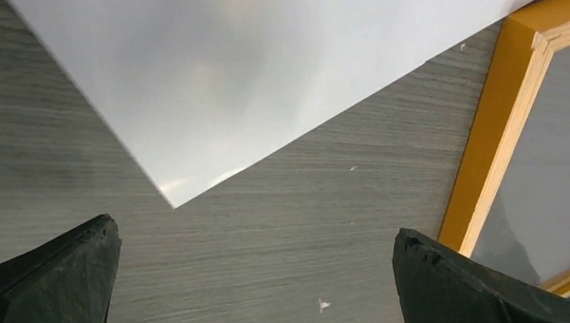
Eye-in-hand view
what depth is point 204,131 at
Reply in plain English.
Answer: Point 204,131 sits about 166 millimetres away.
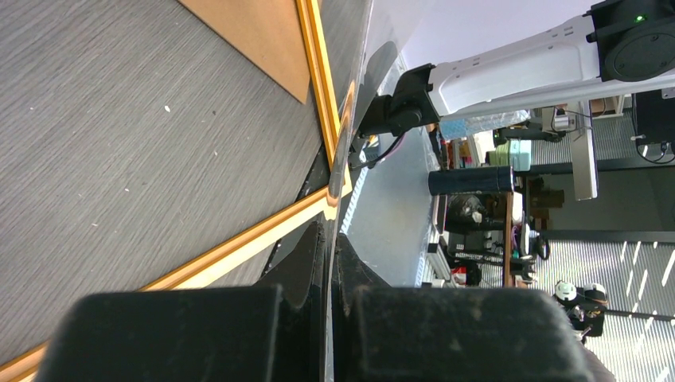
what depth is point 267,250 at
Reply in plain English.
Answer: Point 267,250 sits about 401 millimetres away.
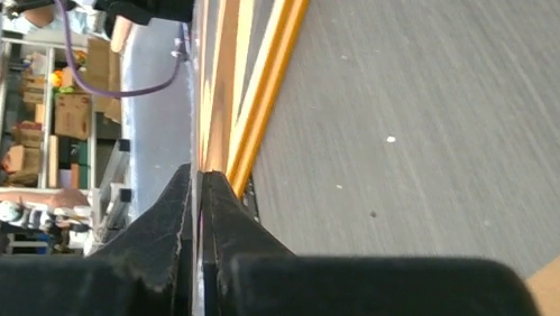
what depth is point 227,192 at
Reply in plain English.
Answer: Point 227,192 sits about 121 millimetres away.
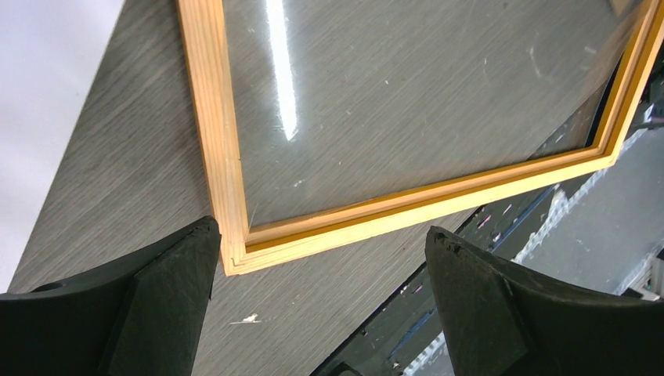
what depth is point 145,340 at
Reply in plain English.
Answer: Point 145,340 sits about 87 millimetres away.
